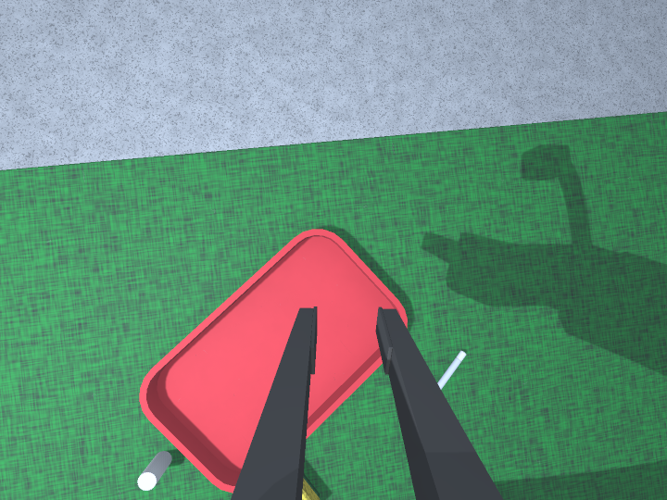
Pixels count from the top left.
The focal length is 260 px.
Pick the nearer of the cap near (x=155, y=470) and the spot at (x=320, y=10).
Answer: I'd say the cap near (x=155, y=470).
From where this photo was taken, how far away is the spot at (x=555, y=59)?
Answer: Looks like 112.2 centimetres.
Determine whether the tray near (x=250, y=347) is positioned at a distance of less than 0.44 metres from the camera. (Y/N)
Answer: Y.
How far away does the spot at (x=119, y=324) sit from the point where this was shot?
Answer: Around 31.3 centimetres.
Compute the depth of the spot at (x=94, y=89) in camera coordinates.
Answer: Somewhere near 97.3 centimetres.
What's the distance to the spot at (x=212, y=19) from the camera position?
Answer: 101.2 centimetres.
